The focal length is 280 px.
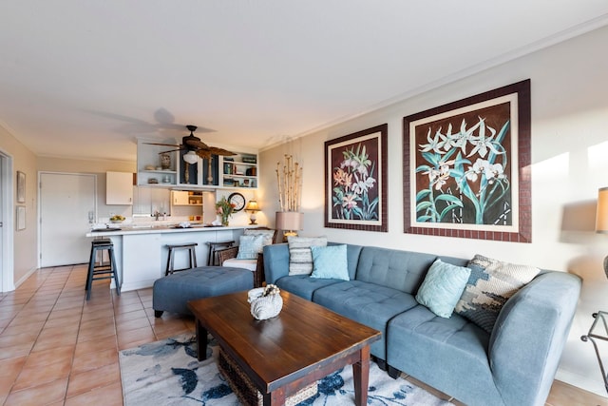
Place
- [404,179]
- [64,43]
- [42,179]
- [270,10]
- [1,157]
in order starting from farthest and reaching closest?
[42,179], [1,157], [404,179], [64,43], [270,10]

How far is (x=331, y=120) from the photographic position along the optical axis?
3.84 meters

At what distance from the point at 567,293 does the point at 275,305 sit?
170 centimetres

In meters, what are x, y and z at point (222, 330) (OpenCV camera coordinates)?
(-0.51, 0.79, 1.73)

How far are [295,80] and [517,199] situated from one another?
2.15 meters

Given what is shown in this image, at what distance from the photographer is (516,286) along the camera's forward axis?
1834mm

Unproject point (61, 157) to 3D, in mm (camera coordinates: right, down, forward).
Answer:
(-5232, -983, 5988)

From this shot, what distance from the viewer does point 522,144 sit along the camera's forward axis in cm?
216

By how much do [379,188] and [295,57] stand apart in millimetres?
1700

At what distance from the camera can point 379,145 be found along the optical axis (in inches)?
128

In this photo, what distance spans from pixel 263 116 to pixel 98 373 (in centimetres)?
308

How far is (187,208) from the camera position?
743 cm

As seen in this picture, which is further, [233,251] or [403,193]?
[233,251]

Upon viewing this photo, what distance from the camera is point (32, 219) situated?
527 centimetres

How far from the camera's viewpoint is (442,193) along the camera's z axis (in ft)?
8.75

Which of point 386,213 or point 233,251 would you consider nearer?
point 386,213

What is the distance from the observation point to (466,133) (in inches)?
98.1

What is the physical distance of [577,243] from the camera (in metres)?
1.91

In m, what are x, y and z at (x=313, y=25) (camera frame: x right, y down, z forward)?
(0.07, -1.18, 1.84)

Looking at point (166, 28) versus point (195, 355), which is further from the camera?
point (195, 355)

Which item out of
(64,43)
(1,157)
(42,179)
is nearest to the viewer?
(64,43)

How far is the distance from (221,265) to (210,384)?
216cm

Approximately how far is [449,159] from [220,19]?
2210 mm
